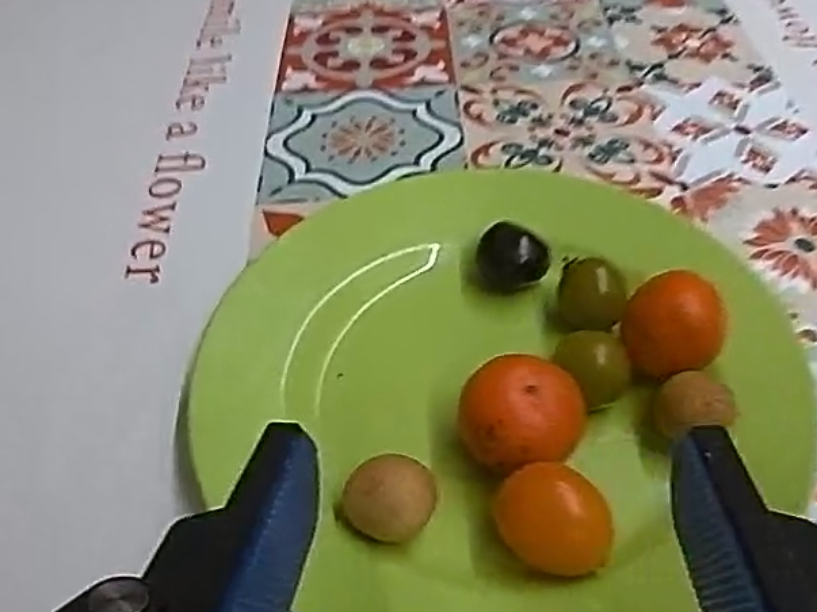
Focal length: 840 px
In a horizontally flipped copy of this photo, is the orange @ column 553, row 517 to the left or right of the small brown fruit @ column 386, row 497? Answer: left
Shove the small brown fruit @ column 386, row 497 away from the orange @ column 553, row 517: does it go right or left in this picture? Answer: left
